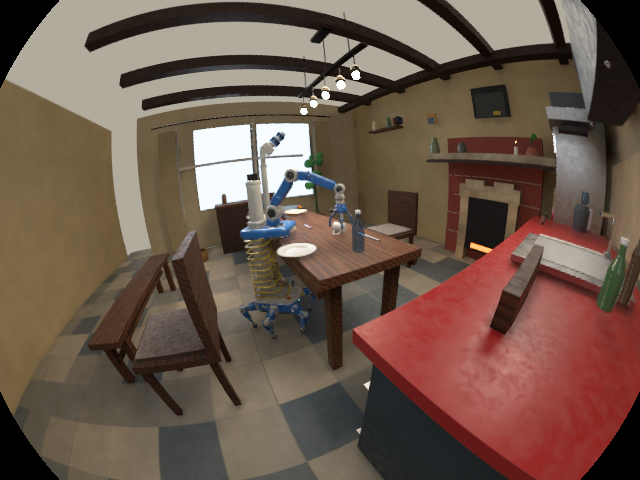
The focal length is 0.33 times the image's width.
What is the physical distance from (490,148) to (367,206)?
136.96 inches

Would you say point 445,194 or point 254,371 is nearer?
point 254,371

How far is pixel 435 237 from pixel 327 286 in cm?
343.2

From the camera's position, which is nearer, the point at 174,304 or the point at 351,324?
the point at 351,324

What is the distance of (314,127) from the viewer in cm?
439.0

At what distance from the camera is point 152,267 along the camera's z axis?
190.5cm

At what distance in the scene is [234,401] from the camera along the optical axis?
0.960m

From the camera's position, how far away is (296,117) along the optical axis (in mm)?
4393

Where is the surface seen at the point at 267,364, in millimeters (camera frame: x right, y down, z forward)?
(-384, 911, 1347)

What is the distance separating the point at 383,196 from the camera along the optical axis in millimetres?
4735

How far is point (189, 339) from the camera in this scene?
877mm

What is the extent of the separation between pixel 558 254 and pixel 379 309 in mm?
1606

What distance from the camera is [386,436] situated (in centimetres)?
46.6

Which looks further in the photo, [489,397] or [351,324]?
[351,324]

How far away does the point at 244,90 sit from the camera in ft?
10.102

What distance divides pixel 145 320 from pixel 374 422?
2464mm

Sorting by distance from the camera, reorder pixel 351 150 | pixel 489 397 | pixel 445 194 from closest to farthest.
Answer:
pixel 489 397
pixel 445 194
pixel 351 150

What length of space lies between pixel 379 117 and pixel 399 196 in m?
2.694

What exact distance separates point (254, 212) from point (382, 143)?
12.853ft

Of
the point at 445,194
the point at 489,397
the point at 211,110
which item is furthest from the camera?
the point at 211,110

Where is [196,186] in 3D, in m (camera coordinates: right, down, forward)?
(-2.575, -1.115, 3.844)

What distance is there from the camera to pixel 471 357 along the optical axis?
0.309 meters

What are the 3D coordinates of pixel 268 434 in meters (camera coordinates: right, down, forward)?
(-0.284, 1.072, 0.806)
